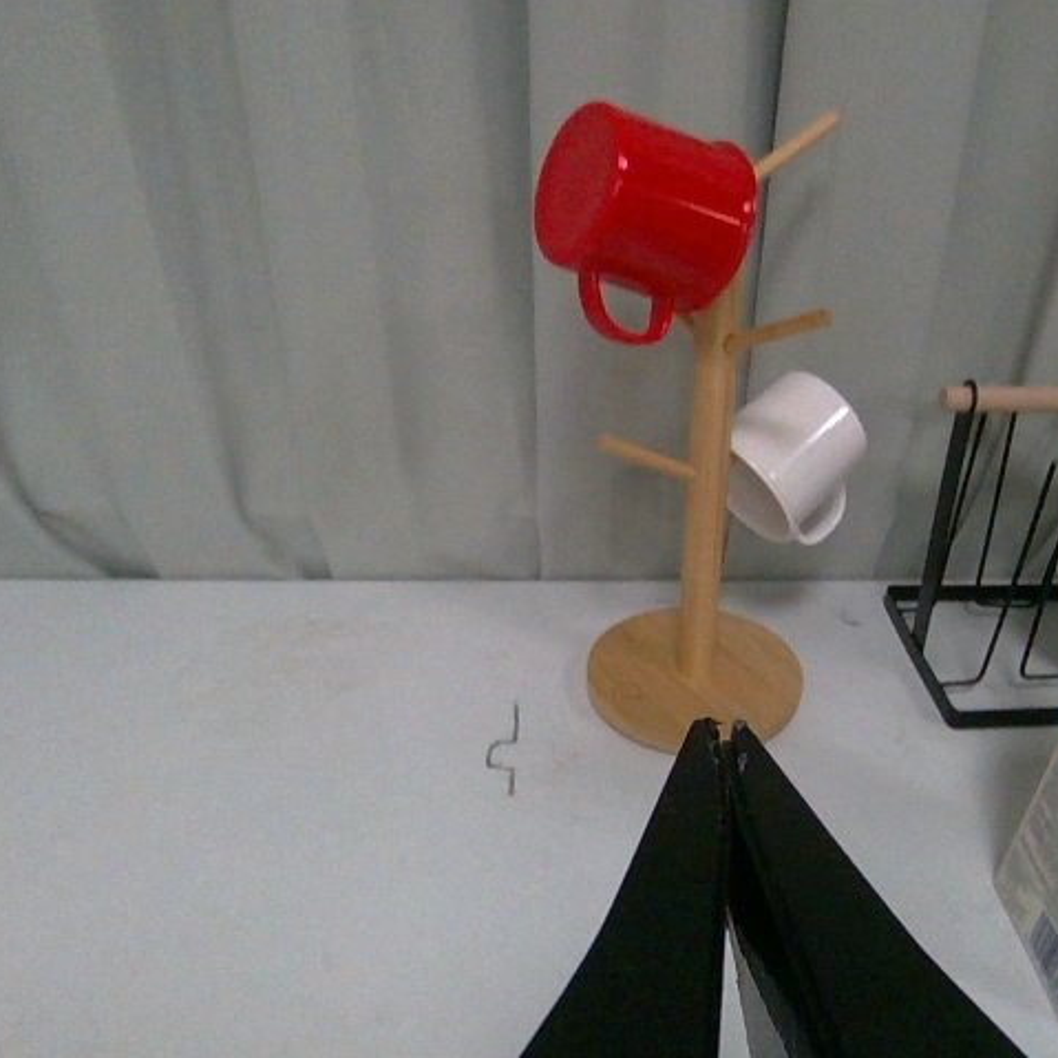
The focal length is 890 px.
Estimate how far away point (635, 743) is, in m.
0.48
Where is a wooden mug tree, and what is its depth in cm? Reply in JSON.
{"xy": [670, 670], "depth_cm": 51.6}
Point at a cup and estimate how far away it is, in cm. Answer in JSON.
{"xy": [796, 438], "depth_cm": 45.3}
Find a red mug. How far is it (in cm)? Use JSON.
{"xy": [646, 208], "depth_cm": 34.1}
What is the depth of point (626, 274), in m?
0.36
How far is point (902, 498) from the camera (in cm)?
58.0
